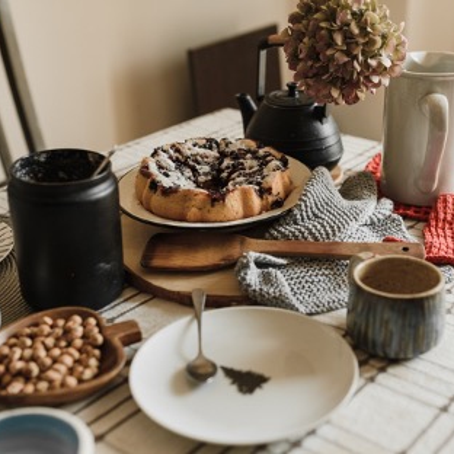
Query: How far away does the gray knitted napkin sit from the point where this was shot? (in centimeters) Digits only.
Result: 121.9
Query: Distance, the gray knitted napkin @ [319, 226] to the white ceramic pitcher @ [428, 127]? (in centimeters) Digits only.
Result: 18.6
Query: What's the depth to the black ceramic jar? (in centimeters) Digits only.
Result: 106.7
